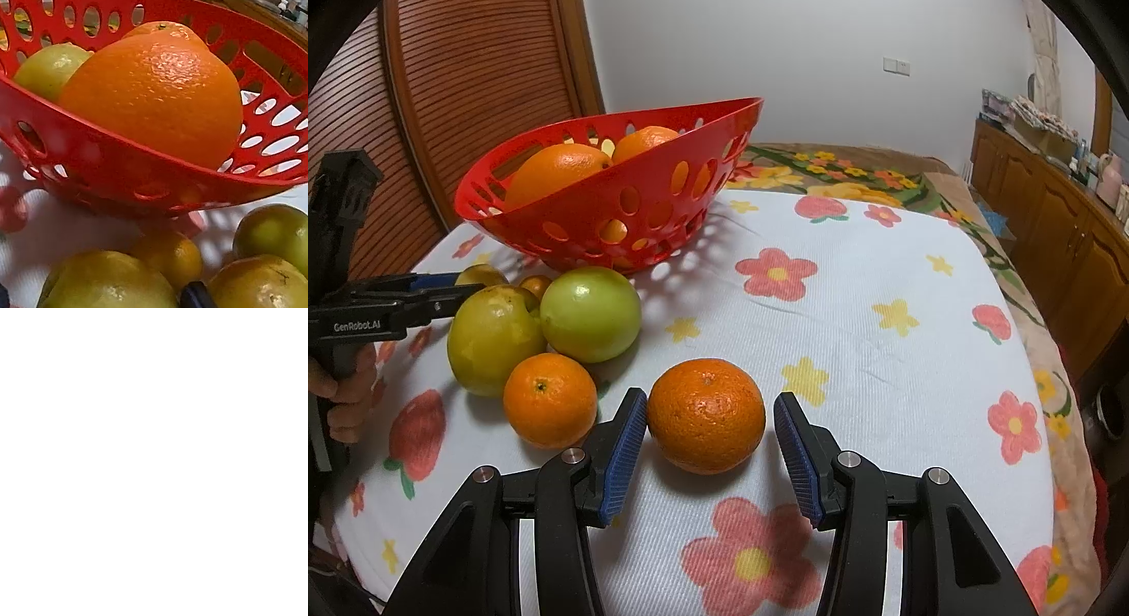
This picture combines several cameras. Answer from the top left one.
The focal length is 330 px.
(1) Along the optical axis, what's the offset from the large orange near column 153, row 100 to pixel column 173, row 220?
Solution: 0.076 m
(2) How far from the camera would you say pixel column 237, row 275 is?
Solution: 0.121 m
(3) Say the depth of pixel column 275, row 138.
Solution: 0.208 m
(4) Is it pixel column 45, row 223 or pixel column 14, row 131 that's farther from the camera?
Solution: pixel column 45, row 223
